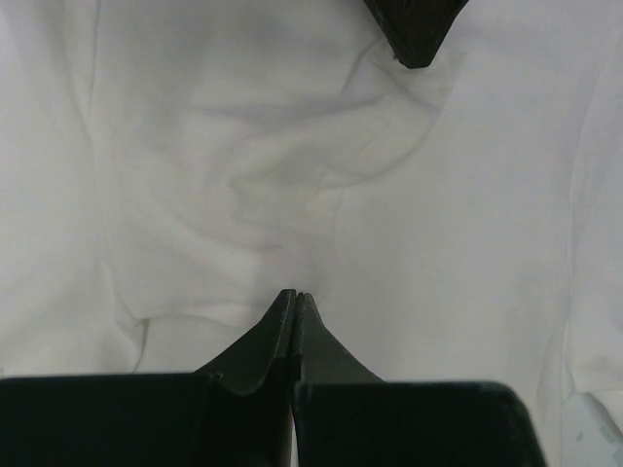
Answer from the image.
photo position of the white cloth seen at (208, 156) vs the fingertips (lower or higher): higher
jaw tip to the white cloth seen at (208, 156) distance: 8.3 centimeters
